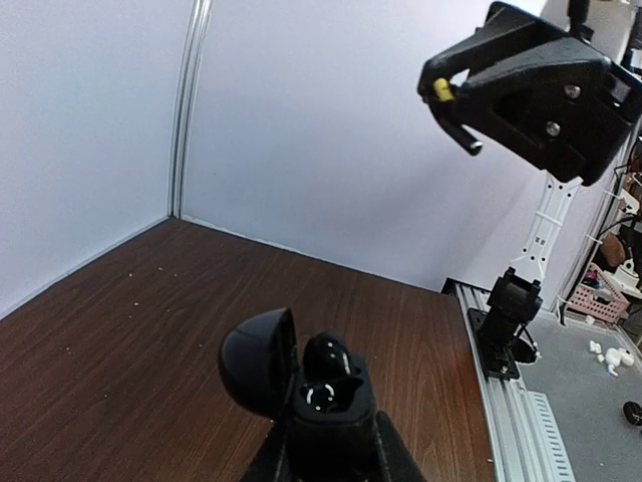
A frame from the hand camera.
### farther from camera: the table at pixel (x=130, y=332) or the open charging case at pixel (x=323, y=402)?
The table, by depth.

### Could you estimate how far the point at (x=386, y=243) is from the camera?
Roughly 75.1 cm from the viewpoint.

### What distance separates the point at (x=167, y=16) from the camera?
Roughly 53.8 cm from the viewpoint.

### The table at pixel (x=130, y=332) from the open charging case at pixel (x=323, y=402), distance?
Just about 43.6 cm.

